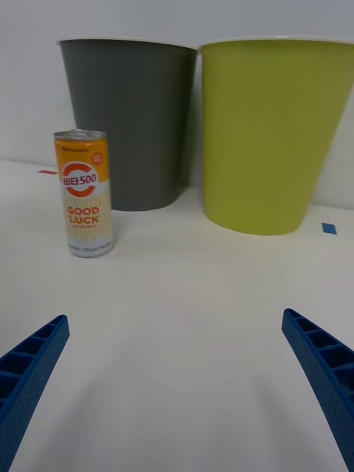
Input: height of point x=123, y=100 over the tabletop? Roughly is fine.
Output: 16 cm
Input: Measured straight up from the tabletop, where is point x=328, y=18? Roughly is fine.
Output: 27 cm
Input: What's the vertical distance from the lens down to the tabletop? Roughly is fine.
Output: 18 cm
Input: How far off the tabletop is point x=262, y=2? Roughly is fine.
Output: 29 cm
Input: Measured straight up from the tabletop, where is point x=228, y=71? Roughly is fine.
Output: 20 cm
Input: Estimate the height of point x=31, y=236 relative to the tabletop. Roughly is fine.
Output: 0 cm
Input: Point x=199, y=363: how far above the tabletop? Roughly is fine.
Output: 0 cm
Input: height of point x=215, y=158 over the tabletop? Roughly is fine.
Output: 10 cm
